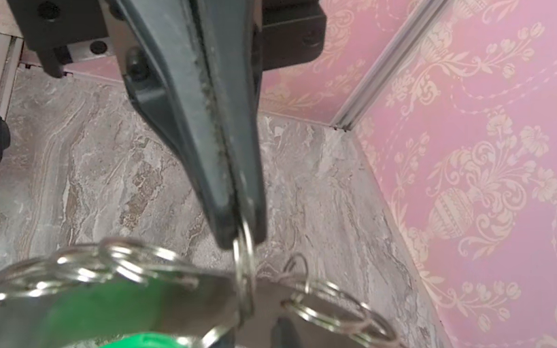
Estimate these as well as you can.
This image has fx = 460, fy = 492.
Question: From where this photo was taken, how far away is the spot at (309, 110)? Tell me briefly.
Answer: About 109.7cm from the camera.

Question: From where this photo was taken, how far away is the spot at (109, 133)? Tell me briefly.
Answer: About 73.4cm from the camera.

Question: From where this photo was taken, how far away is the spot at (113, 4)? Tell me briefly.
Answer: About 11.3cm from the camera.

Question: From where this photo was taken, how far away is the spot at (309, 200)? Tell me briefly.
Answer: About 88.4cm from the camera.

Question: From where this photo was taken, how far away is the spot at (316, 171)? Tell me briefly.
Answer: About 94.5cm from the camera.

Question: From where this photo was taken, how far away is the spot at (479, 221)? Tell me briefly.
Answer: About 83.6cm from the camera.

